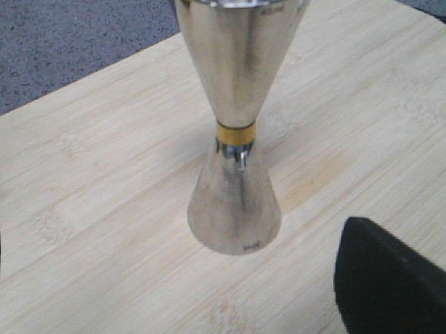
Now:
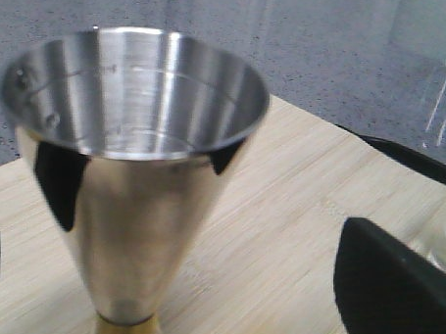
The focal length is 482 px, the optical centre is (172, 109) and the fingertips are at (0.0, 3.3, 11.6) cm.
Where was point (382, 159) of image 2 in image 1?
out of view
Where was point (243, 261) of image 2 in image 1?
[321, 116]
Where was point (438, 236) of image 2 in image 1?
out of view
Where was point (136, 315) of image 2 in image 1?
[241, 121]
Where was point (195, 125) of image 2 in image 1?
out of view
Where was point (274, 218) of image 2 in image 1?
[349, 86]
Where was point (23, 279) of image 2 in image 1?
[157, 130]
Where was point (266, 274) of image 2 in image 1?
[339, 125]
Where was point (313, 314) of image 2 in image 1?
[376, 149]
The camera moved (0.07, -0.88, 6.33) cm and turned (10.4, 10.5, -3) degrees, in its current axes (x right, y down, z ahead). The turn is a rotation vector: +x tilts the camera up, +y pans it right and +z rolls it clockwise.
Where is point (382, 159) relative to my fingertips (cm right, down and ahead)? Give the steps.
In image 1: out of view, so can't triangulate
Depth by eye ≈ 27.7 cm
Right of the camera = (x - centre x) · depth / focal length = (382 - 172) · 27.7 / 482 = 12.1 cm
Down from the camera = (y - centre y) · depth / focal length = (159 - 109) · 27.7 / 482 = 2.9 cm
Offset = (right, down, depth) - fingertips = (12.1, 2.9, 27.7) - (0.0, 3.3, 11.6) = (12.1, -0.4, 16.1) cm
Would closing now pinch that exact spot? no
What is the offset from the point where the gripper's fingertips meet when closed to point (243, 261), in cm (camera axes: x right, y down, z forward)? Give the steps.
In image 1: (321, 116)
Lens distortion: small
Corrected for the turn = (321, 116) rotated by (-10.4, -10.5, 3) degrees = (227, 208)
Parallax in y = 208 - 261 = -53 px
Pixels from centre = 208 - 109 = 99 px
Depth = (focal length · move down - pixels from centre · move ahead) / parallax = (482 · (-0.88) - 99 · 6.33) / (-53) = (-424.16 - 626.67) / (-53) = -1050.83 / (-53) = 19.8 cm
Right of the camera = (x - centre x) · depth / focal length = (243 - 172) · 19.8 / 482 = 2.9 cm
Down from the camera = (y - centre y) · depth / focal length = (261 - 109) · 19.8 / 482 = 6.2 cm
Offset = (right, down, depth) - fingertips = (2.9, 6.2, 19.8) - (0.0, 3.3, 11.6) = (2.9, 2.9, 8.2) cm
Would closing now pinch that exact spot? no
